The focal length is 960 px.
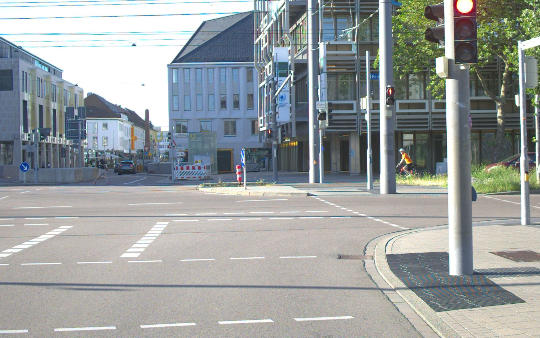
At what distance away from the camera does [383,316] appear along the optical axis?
8910 millimetres

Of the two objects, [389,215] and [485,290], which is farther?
[389,215]

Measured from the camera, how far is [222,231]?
18185mm

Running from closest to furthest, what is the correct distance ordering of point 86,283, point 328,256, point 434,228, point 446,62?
point 86,283 < point 328,256 < point 434,228 < point 446,62

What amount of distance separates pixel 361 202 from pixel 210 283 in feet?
49.1

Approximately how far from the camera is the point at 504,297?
386 inches

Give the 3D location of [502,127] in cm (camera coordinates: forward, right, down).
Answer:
(6666, 1622, -263)

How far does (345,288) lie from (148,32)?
24667 mm

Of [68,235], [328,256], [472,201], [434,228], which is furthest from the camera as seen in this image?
[472,201]

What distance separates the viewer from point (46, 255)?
13974 millimetres

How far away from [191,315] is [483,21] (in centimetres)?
5167

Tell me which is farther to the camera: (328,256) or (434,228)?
(434,228)

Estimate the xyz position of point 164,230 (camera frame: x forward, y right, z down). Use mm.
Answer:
(18319, -1966, 1220)

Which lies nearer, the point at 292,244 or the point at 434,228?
the point at 292,244

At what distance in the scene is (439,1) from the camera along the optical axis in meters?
59.8

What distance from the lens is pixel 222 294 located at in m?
10.1

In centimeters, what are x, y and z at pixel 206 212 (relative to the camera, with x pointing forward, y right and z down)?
(2302, -147, 112)

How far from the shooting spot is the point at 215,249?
1480 centimetres

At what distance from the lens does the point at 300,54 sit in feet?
220

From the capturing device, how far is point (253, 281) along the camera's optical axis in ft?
36.6

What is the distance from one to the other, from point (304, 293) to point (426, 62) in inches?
1951

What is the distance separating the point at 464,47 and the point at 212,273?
5825 centimetres

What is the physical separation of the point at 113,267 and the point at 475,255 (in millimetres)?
5055
